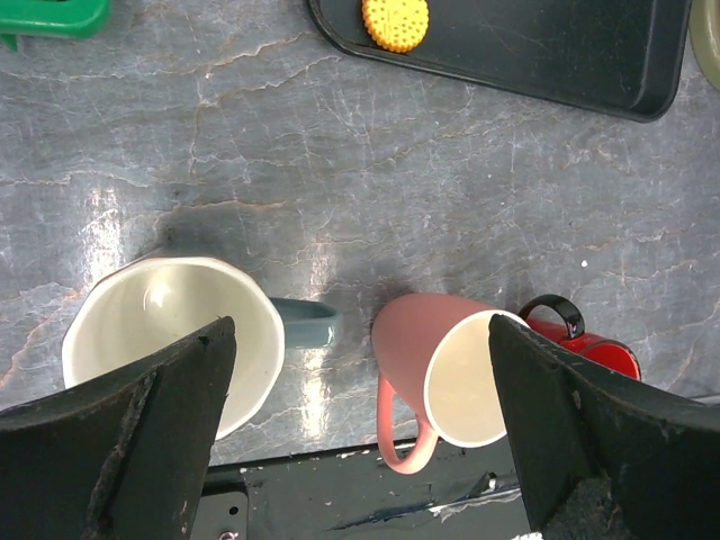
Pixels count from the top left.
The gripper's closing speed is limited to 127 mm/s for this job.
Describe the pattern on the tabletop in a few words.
Marble-like veins and cracks
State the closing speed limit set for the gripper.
The gripper's closing speed limit is 127 mm/s.
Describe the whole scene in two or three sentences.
A wrist or gripper camera looks down at a grey, marble-patterned surface, with two dark gripper fingers at the bottom of the view. Near the fingers are a large cup with a pale inside and a grey-blue handle, a pink mug lying on its side, and a small red cup with a black handle. A dark tray with a round yellow biscuit-like item on it sits at the top, with part of a green object in the upper left corner.
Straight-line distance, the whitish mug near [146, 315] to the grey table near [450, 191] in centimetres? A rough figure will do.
23
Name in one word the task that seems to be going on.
Grasping
